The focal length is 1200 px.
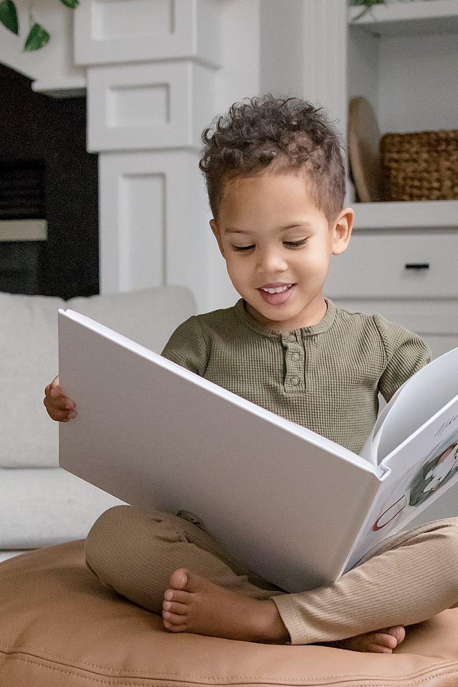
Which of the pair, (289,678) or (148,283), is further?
(148,283)

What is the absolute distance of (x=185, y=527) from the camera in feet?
4.04

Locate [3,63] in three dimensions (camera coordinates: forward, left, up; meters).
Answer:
(2.81, 0.51, 0.63)

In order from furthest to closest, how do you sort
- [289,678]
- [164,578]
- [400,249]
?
[400,249] > [164,578] > [289,678]

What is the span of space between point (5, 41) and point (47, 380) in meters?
0.91

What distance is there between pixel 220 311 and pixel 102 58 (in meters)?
1.39

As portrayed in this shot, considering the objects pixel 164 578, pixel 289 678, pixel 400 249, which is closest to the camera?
pixel 289 678

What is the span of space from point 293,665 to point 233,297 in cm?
170

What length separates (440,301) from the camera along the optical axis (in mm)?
2570

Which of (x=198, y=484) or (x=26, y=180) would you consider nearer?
(x=198, y=484)

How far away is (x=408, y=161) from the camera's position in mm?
2670

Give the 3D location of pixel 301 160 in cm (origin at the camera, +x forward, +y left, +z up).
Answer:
(127, -8, 19)

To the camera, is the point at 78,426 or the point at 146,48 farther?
the point at 146,48

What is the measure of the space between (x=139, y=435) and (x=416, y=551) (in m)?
0.30

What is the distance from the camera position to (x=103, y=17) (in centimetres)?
267

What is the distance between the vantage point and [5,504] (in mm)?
1976

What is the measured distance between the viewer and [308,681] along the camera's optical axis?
3.29 feet

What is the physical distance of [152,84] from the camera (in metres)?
2.62

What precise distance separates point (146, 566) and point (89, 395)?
200 mm

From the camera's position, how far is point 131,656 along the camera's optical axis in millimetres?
1039

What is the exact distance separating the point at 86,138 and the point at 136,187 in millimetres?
175

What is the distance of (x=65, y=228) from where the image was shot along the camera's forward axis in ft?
9.07

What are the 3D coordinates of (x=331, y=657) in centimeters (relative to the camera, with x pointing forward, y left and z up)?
(104, -9, -28)
